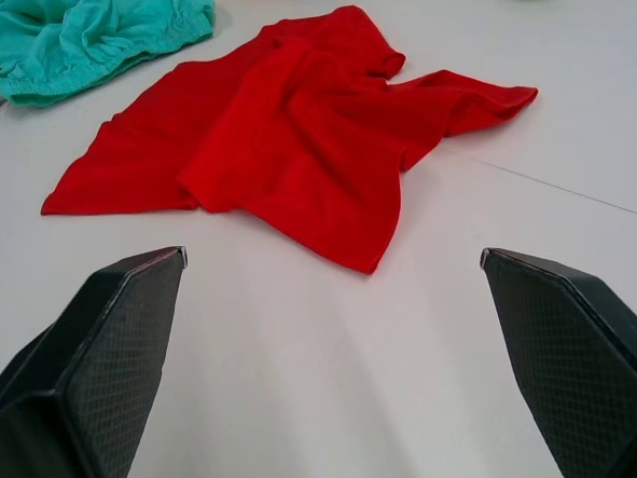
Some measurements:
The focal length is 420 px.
range to the t-shirt at 281,134: 0.319 m
point 513,353 distance from lens: 0.089 m
extra camera distance point 127,112 compared to point 540,291: 0.302 m
sensor-to-point 540,411 distance: 0.078 m
